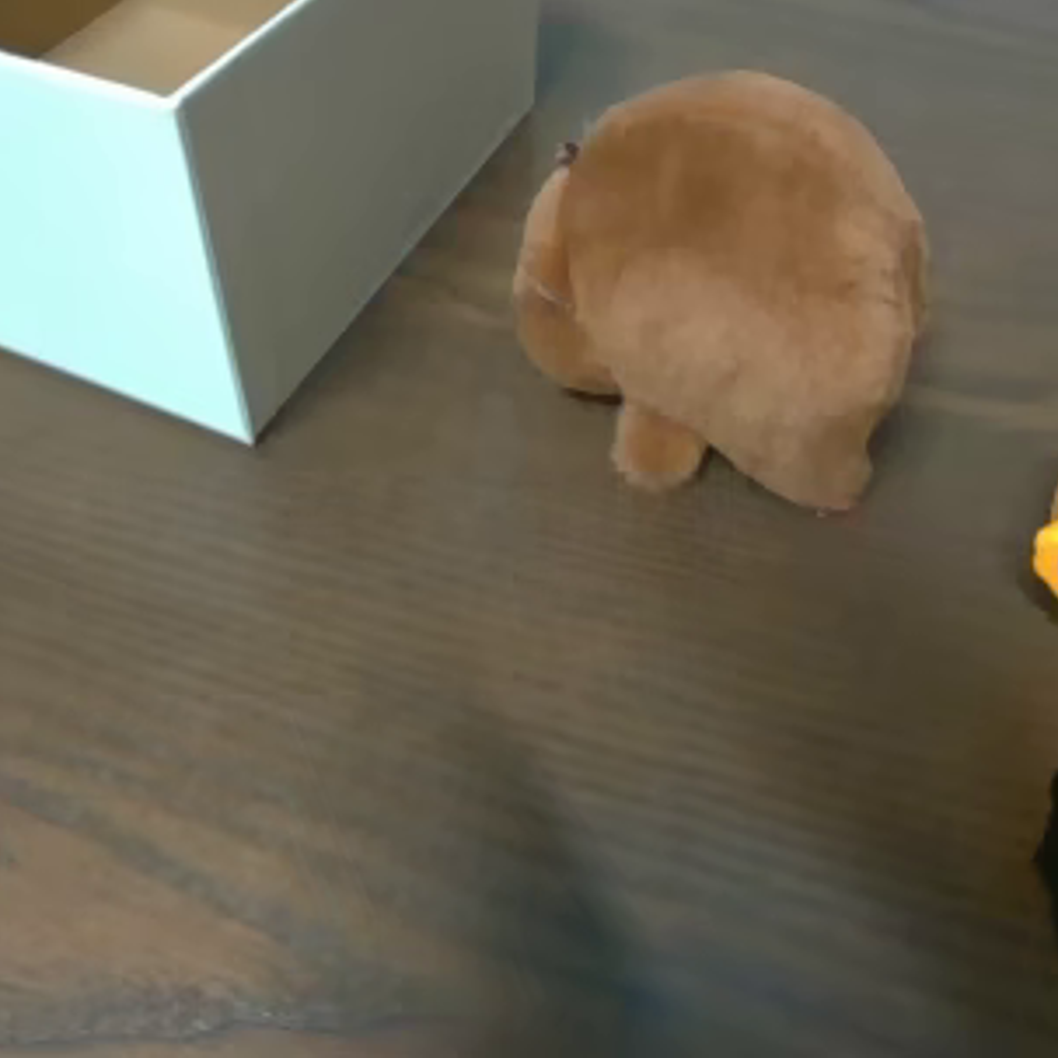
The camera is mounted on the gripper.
### So how far away from us is the brown plush toy at <717, 277> in this picture?
About 24.7 centimetres.

### Planning a pinch grasp on the brown plush toy at <717, 277>: how wide is it?
About 9.4 centimetres.

